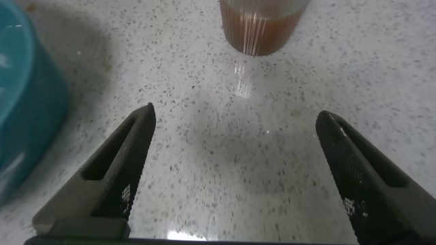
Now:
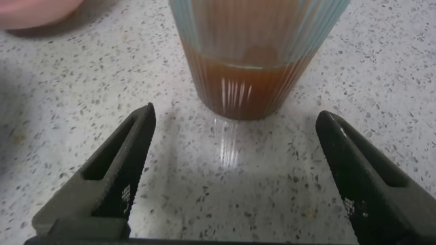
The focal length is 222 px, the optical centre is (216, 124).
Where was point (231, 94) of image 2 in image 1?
[250, 37]
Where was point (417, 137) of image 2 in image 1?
[374, 69]
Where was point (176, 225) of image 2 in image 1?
[214, 119]
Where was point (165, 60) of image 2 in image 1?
[201, 11]
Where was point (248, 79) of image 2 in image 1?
[261, 26]
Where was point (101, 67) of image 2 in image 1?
[155, 16]
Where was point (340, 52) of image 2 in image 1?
[333, 4]
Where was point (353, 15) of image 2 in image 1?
out of view
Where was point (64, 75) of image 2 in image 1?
[129, 23]
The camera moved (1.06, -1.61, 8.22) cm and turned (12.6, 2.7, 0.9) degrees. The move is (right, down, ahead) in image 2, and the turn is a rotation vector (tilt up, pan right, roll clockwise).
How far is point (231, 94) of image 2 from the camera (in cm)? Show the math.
In image 1: (250, 37)
Lens distortion: small
Without the rotation = (250, 37) rotated by (-12.6, -2.7, -0.9) degrees = (237, 90)
Parallax in x = 237 - 231 = 6 px, too small to triangulate
Estimated depth: about 11.9 cm
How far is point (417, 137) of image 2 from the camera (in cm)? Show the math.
In image 1: (374, 69)
Lens distortion: small
Without the rotation = (374, 69) rotated by (-12.6, -2.7, -0.9) degrees = (354, 118)
Parallax in x = 354 - 417 = -63 px
Pixels from centre = 354 - 216 = 138 px
Depth = (focal length * move right - pixels from centre * move ahead) / parallax = (222 * 1.06 - 138 * 8.22) / (-63) = (235.32 - 1134.36) / (-63) = -899.04 / (-63) = 14.3 cm
